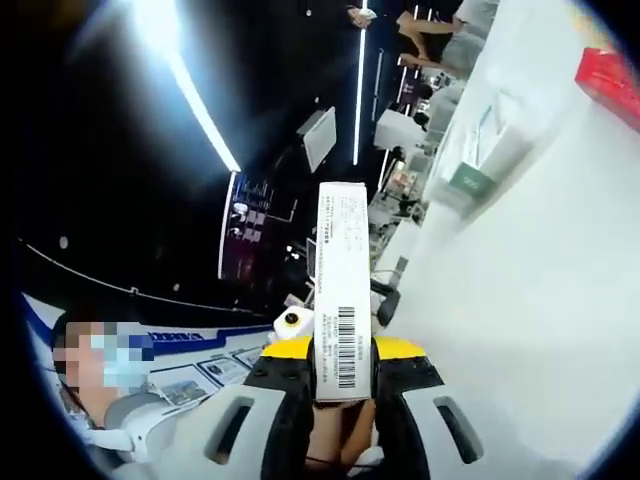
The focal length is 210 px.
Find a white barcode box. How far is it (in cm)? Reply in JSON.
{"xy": [343, 307], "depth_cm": 10.5}
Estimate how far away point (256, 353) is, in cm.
248.7
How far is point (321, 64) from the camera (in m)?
2.403
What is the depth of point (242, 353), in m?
2.229
